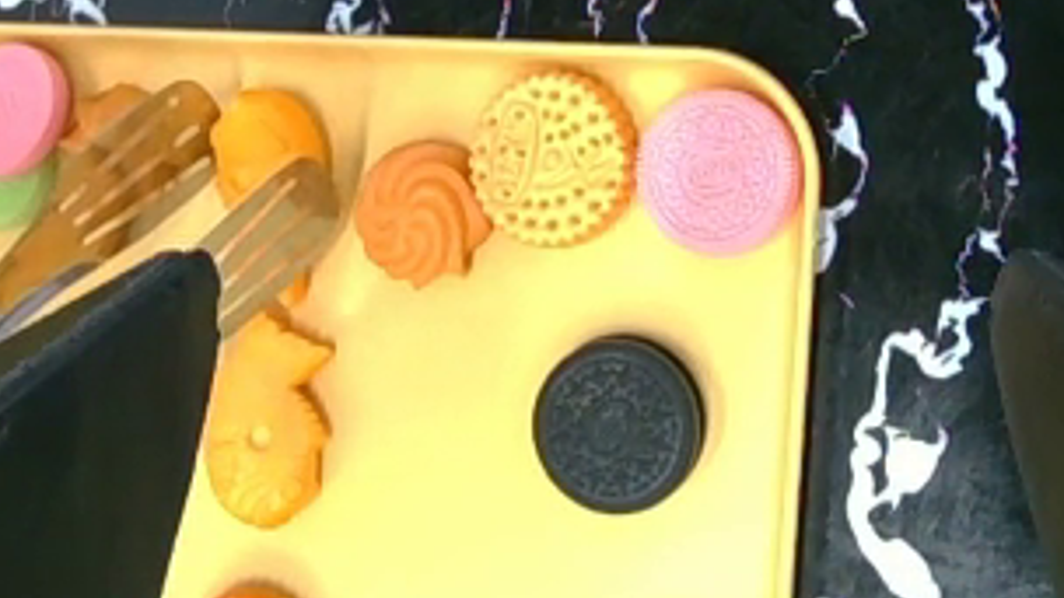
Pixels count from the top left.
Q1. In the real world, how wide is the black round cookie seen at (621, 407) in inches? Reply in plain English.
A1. 1.8 inches or so.

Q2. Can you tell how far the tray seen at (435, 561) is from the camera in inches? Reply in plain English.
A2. I'd estimate 15.3 inches.

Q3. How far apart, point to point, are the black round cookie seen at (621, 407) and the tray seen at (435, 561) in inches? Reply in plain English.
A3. About 3.0 inches, straight-line.

